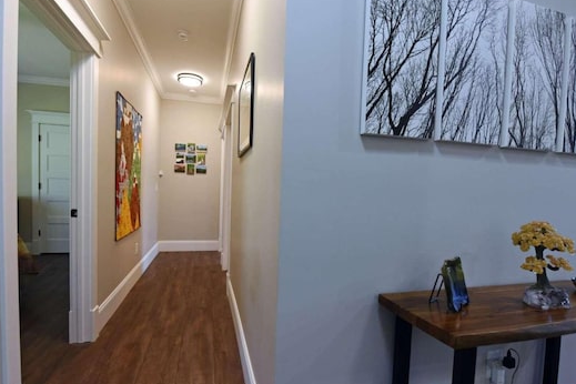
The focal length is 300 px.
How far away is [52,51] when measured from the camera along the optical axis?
348 centimetres

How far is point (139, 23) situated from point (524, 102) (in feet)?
10.7

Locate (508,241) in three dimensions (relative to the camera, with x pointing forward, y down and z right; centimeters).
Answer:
(143, 23, 103)

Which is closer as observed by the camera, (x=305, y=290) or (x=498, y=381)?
(x=305, y=290)

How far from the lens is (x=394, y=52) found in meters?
1.19

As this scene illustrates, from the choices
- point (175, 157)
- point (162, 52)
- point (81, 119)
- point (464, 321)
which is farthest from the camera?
point (175, 157)

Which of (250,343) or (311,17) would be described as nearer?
(311,17)

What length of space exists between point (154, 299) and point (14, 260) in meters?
1.85

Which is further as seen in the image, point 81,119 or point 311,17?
point 81,119

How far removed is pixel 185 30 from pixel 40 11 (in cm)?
165

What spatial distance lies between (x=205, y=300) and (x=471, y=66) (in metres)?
2.86

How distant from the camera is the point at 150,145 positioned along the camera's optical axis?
4165 millimetres

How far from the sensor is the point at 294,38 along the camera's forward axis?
1084 mm

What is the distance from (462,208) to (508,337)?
21.5 inches

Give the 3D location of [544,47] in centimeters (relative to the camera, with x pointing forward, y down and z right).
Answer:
(145, -67, 118)

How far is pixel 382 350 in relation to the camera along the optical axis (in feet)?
3.97

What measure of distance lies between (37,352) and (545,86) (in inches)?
131

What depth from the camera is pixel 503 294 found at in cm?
129

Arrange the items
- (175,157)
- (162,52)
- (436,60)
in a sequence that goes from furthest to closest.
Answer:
(175,157), (162,52), (436,60)

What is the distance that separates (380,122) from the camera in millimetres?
1172

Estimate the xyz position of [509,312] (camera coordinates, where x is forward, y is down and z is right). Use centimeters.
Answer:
(111, 44, 81)

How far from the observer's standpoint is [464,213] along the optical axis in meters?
1.34

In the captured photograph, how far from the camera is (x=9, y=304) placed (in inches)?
47.9
